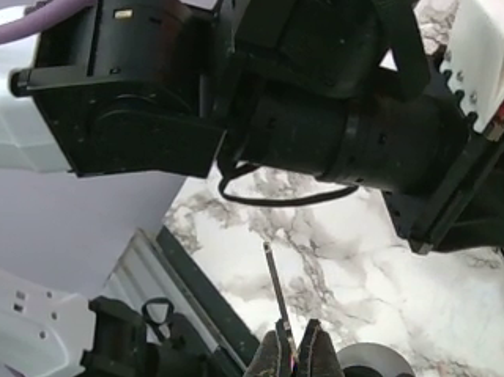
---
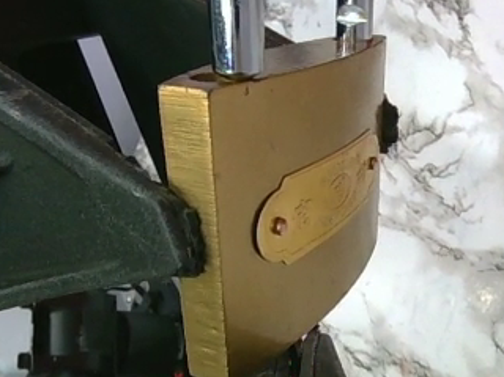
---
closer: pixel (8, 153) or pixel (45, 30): Pixel (8, 153).
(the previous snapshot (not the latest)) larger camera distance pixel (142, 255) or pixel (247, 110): Pixel (142, 255).
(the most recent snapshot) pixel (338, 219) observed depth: 11.8 cm.
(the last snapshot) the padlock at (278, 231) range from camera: 10.3 cm.
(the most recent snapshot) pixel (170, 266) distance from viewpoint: 9.3 cm.
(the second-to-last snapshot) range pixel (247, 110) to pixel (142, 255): 54.5 cm.
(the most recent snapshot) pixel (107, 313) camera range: 52.4 cm.
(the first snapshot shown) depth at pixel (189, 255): 71.7 cm.
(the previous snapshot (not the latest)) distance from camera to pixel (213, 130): 27.8 cm.
